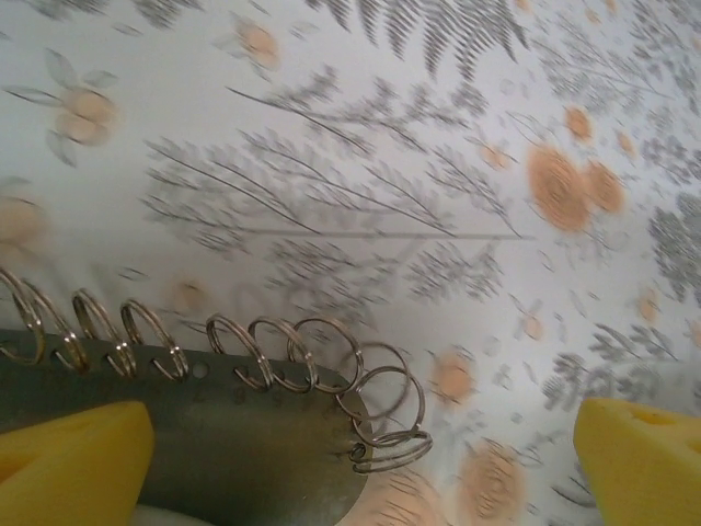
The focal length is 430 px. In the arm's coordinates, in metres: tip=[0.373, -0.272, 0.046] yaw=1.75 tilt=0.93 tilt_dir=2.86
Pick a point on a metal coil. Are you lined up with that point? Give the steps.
Metal coil: pixel (412, 443)
Where the gripper would land, going straight down: (314, 420)
Offset right in the image: about 0.035 m
Offset up in the image: about -0.007 m
Image right, in the arm's axes = (cos(yaw), sin(yaw)) = (cos(1.75), sin(1.75)) = (-0.178, 0.984)
Image up, in the arm's axes = (-sin(yaw), cos(yaw)) = (-0.984, -0.178)
Move = offset right * image right + offset up * image up = 0.035 * (-0.178, 0.984) + (-0.007) * (-0.984, -0.178) = (0.001, 0.036) m
Target = tip + move = (0.373, -0.272) + (0.001, 0.036) = (0.374, -0.236) m
Length of the move = sqrt(0.001^2 + 0.036^2) = 0.036 m
Lined up (within 0.02 m)? 0.036 >= 0.02, so no
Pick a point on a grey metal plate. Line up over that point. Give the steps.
Grey metal plate: pixel (244, 455)
Where the gripper would land, going straight down: (314, 420)
Offset right in the image: about -0.018 m
Offset up in the image: about -0.008 m
Image right, in the arm's axes = (cos(yaw), sin(yaw)) = (cos(1.75), sin(1.75)) = (-0.178, 0.984)
Image up, in the arm's axes = (-sin(yaw), cos(yaw)) = (-0.984, -0.178)
Move = offset right * image right + offset up * image up = -0.018 * (-0.178, 0.984) + (-0.008) * (-0.984, -0.178) = (0.011, -0.016) m
Target = tip + move = (0.373, -0.272) + (0.011, -0.016) = (0.384, -0.288) m
Length of the move = sqrt(0.011^2 + (-0.016)^2) = 0.019 m
Lined up before the move (within 0.02 m)? 0.019 < 0.02, so yes
